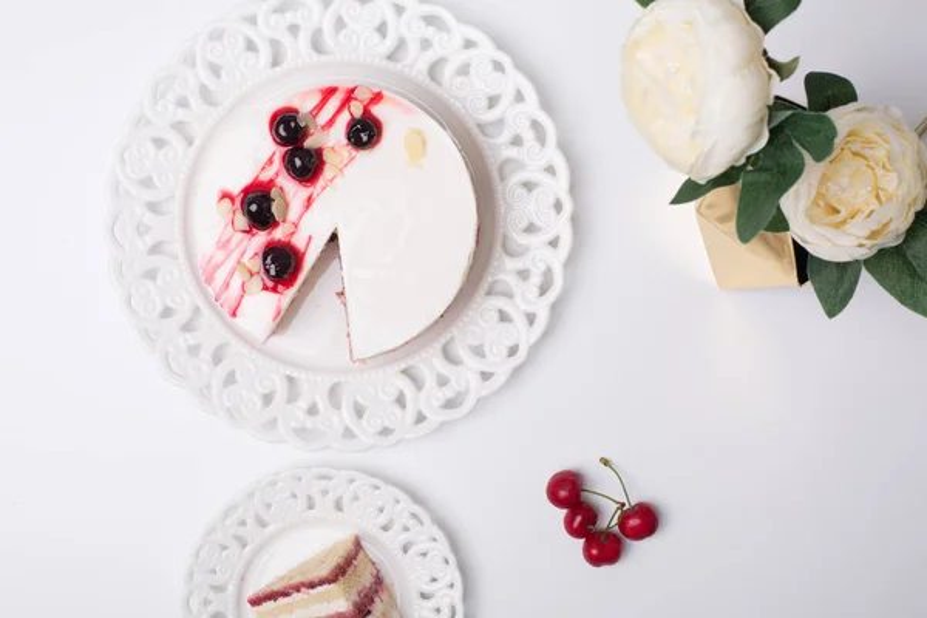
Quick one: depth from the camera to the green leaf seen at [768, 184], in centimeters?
The green leaf seen at [768, 184] sits 82 cm from the camera.
